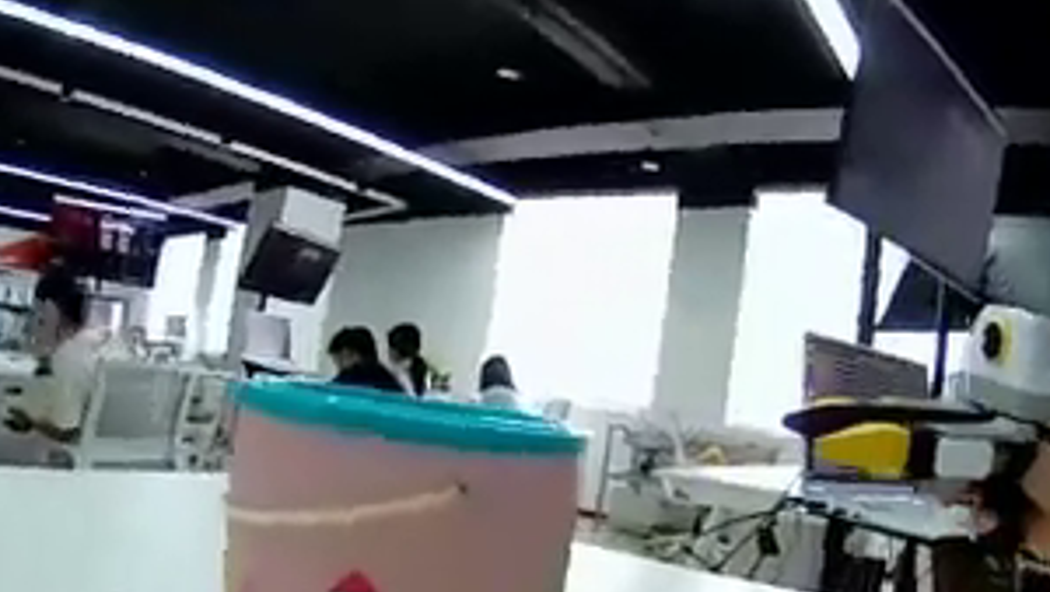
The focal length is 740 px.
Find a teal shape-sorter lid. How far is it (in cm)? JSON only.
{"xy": [330, 408], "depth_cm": 31.7}
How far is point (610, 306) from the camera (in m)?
5.519
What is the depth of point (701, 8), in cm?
325.6
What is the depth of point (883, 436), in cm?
36.6
